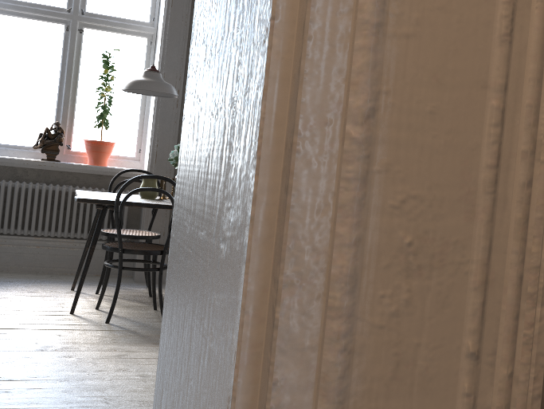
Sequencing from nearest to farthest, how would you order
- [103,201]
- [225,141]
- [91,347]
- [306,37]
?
[306,37] → [225,141] → [91,347] → [103,201]

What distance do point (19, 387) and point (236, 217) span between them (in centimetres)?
295

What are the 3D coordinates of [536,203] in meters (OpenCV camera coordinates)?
(0.18, 0.00, 0.47)

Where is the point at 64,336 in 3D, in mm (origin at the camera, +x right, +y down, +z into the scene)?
(-1118, 714, 4025)

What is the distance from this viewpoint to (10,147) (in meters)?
6.02

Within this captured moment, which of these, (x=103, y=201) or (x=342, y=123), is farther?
(x=103, y=201)

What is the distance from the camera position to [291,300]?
1.43ft

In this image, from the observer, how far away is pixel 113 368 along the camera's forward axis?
350cm

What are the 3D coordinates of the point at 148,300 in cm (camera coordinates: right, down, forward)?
(-87, 68, 519)

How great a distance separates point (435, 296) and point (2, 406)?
2802mm

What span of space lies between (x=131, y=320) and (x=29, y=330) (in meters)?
0.63

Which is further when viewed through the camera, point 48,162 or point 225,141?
point 48,162

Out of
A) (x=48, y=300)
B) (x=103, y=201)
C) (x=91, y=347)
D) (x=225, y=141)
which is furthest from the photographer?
(x=48, y=300)

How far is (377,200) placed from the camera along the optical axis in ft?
1.45

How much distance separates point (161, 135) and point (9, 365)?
280 cm

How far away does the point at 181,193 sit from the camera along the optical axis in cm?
75

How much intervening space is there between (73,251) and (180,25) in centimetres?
204

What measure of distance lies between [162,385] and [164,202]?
410 cm

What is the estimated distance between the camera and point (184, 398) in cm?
62

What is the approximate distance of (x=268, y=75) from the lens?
1.46 ft

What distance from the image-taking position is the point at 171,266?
0.77 meters

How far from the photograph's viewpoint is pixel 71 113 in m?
6.12
